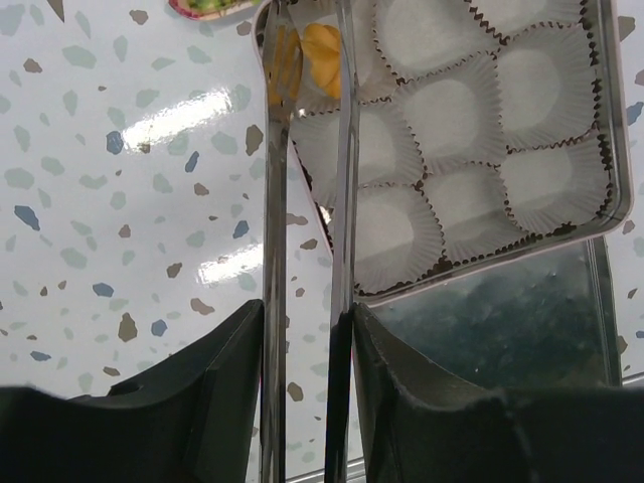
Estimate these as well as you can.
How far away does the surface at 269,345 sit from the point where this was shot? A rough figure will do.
6 in.
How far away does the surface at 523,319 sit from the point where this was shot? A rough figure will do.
12 in.
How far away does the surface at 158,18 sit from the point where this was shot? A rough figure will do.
10 in.
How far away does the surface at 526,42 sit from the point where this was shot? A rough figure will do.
10 in.
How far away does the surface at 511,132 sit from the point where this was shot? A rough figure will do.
10 in.
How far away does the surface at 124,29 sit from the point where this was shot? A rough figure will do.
10 in.
